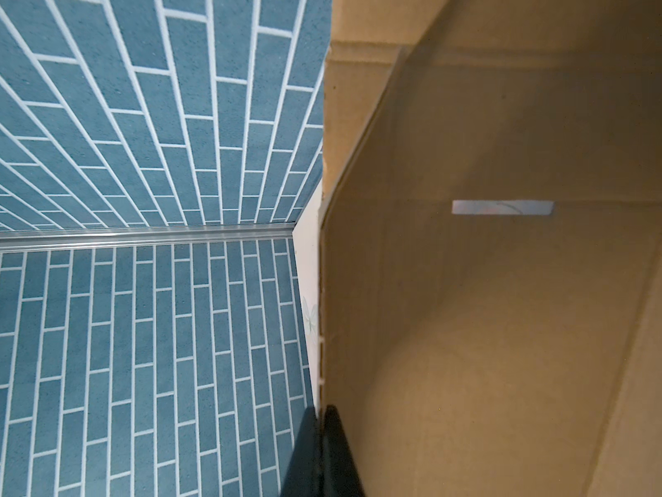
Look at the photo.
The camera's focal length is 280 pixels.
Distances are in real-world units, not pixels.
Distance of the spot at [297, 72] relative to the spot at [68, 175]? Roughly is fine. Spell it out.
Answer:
Forty centimetres
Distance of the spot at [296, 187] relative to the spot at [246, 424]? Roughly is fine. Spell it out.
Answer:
Fifty-one centimetres
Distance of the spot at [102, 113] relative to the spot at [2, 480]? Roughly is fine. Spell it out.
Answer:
Sixty-four centimetres
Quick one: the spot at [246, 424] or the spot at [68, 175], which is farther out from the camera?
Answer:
The spot at [246, 424]
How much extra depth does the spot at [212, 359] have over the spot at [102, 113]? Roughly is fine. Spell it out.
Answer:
Thirty centimetres
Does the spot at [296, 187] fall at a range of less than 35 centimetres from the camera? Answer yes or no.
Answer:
No
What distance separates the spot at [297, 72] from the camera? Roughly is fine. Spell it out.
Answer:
Thirty-four centimetres
